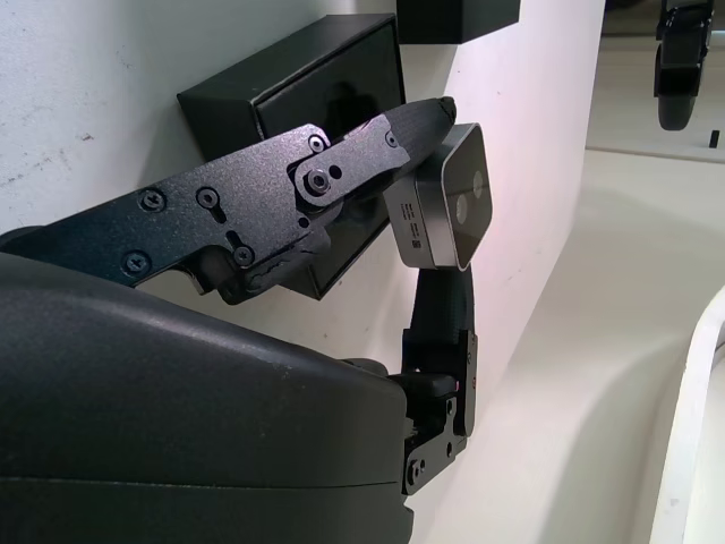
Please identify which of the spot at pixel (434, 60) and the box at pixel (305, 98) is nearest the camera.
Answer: the box at pixel (305, 98)
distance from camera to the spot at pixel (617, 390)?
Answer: approximately 87.2 cm
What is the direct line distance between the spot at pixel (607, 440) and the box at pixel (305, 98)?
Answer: approximately 89.2 cm
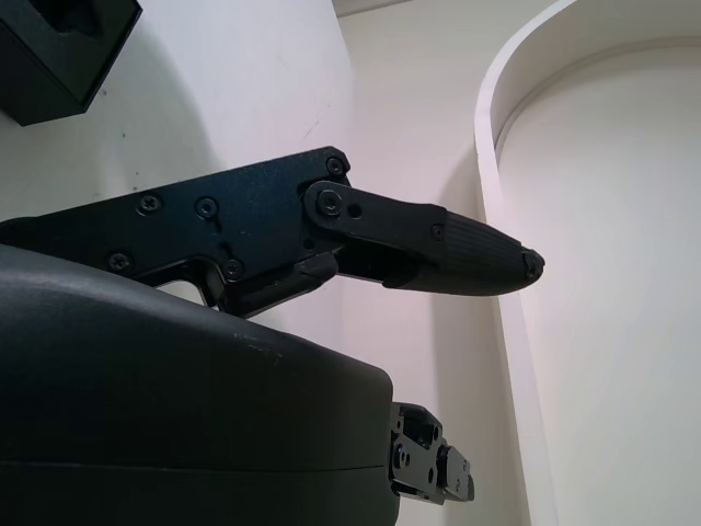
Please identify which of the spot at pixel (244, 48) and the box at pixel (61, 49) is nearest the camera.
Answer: the box at pixel (61, 49)
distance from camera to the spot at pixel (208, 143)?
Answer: approximately 36.3 cm
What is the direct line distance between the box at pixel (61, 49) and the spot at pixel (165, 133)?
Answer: approximately 12.7 cm
